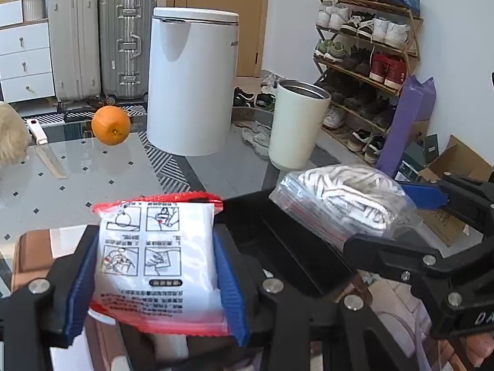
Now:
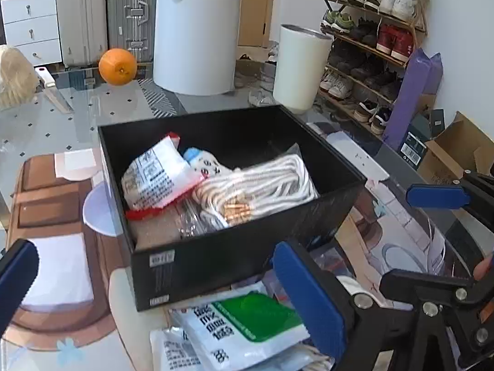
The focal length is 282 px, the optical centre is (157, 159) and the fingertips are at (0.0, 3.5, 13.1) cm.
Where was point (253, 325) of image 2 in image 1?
out of view
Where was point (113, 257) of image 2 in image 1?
[113, 344]
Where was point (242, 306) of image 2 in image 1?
out of view
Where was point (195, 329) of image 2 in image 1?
out of view
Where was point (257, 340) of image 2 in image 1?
out of view
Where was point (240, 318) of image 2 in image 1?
out of view
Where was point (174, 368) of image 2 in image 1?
out of view
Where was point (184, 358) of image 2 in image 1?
out of view
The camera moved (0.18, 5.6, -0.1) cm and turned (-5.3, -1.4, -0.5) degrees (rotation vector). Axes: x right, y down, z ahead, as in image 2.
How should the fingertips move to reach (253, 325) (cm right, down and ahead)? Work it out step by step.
Same point in image 1: out of view, so can't triangulate
Depth ≈ 12.7 cm
Right of the camera ≈ 5.2 cm
Down from the camera ≈ 9.0 cm
Offset = (right, down, depth) − fingertips = (5.2, 9.0, 12.7) − (0.0, 3.5, 13.1) = (5.2, 5.5, -0.4) cm
Would closing now pinch that exact spot? no
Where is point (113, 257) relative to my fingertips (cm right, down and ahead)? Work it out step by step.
Same point in image 1: (113, 344)
Lens distortion: too large to triangulate
Depth ≈ 20.2 cm
Right of the camera ≈ -3.3 cm
Down from the camera ≈ 7.4 cm
Offset = (right, down, depth) − fingertips = (-3.3, 7.4, 20.2) − (0.0, 3.5, 13.1) = (-3.3, 3.9, 7.1) cm
Would closing now pinch that exact spot? no
